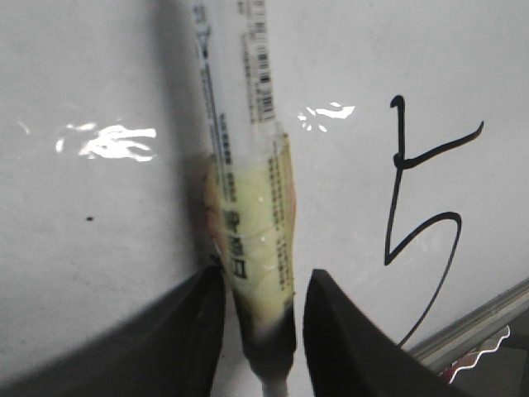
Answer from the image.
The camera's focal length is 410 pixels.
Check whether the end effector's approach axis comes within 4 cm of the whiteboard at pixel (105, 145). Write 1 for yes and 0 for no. 0
